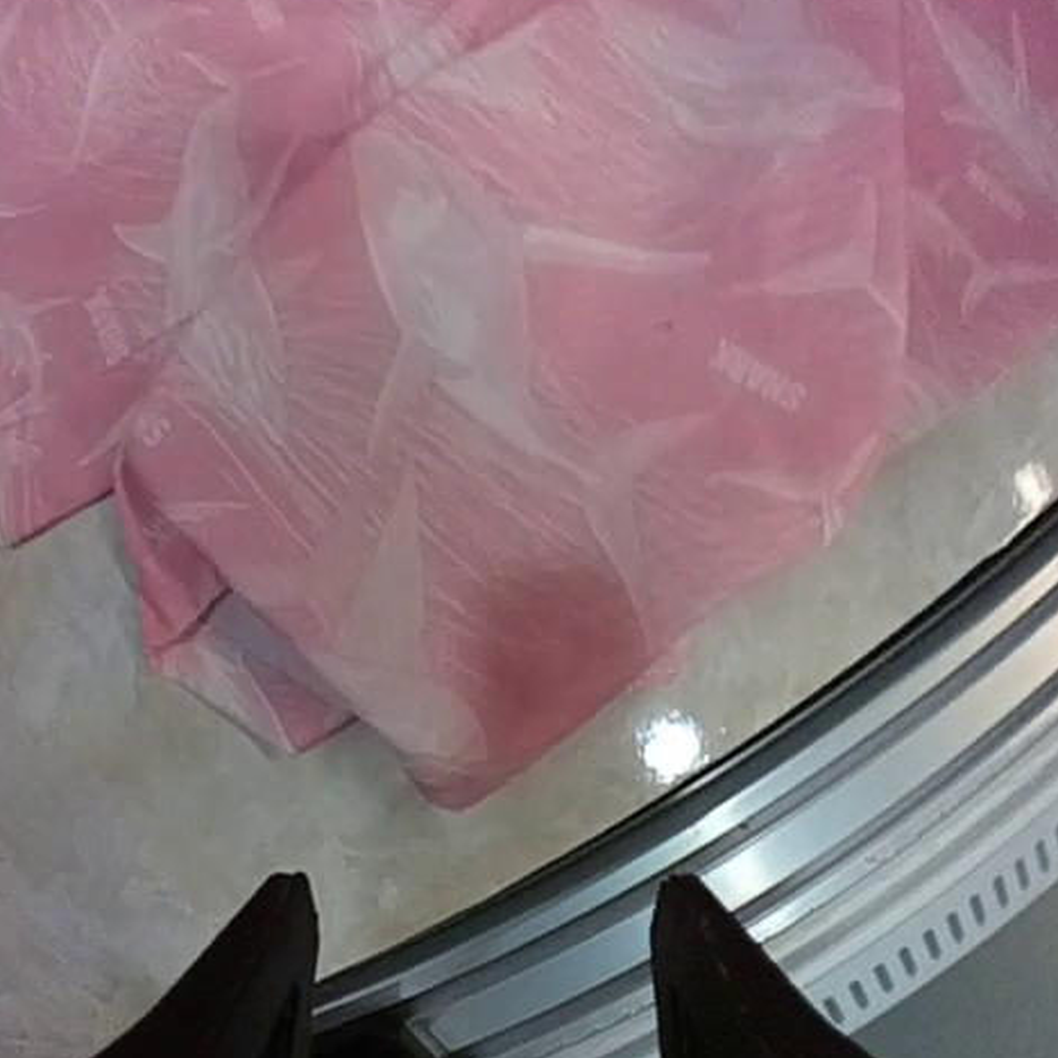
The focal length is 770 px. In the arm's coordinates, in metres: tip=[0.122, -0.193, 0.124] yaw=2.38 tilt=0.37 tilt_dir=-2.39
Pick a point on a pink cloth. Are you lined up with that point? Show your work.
Pink cloth: pixel (470, 322)
Going straight down, the gripper lands at: (475, 698)
Error right in the picture ≈ -0.002 m
Error up in the picture ≈ 0.096 m
Picture right, in the arm's axes = (cos(yaw), sin(yaw)) = (cos(2.38), sin(2.38)) = (-0.724, 0.690)
Picture up, in the arm's axes = (-sin(yaw), cos(yaw)) = (-0.690, -0.724)
Move = error right × picture right + error up × picture up = -0.002 × (-0.724, 0.690) + 0.096 × (-0.690, -0.724) = (-0.065, -0.071) m
Goal = tip + move = (0.122, -0.193) + (-0.065, -0.071) = (0.057, -0.264) m
Length of the move = √((-0.065)² + (-0.071)²) = 0.096 m
Lined up (within 0.02 m)? 0.096 ≥ 0.02, so no
